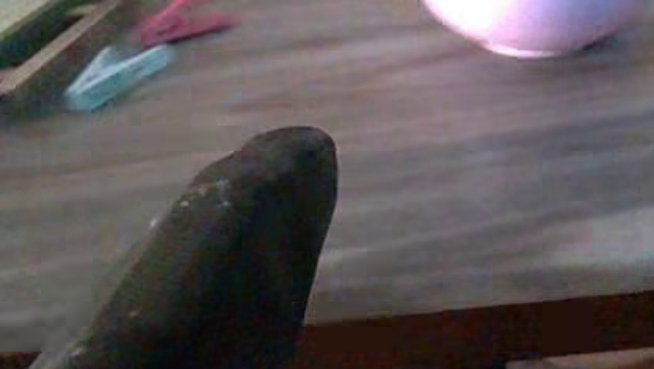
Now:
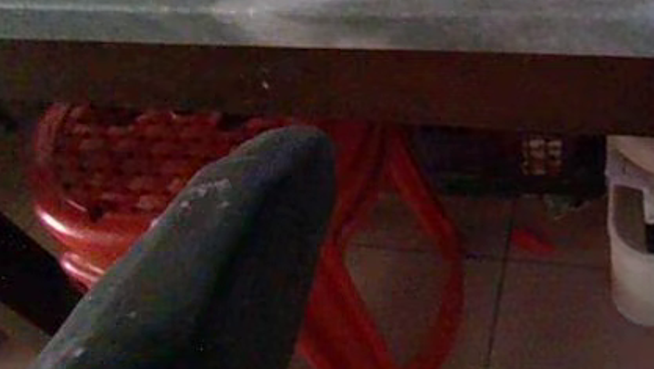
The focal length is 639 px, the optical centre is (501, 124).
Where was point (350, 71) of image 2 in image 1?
hidden
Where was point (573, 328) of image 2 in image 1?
out of view
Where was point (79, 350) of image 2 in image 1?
on the gripper
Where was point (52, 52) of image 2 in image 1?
out of view
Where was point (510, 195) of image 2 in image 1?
out of view
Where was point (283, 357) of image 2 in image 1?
on the gripper
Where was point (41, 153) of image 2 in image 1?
out of view
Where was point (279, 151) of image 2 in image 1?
on the gripper
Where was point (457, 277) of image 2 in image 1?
out of view
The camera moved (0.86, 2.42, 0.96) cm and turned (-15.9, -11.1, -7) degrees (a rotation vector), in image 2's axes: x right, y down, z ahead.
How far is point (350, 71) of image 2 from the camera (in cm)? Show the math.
In image 1: hidden, so can't triangulate
Depth: about 22.8 cm
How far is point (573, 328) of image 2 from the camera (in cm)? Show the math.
In image 1: out of view, so can't triangulate
Depth: about 83.2 cm
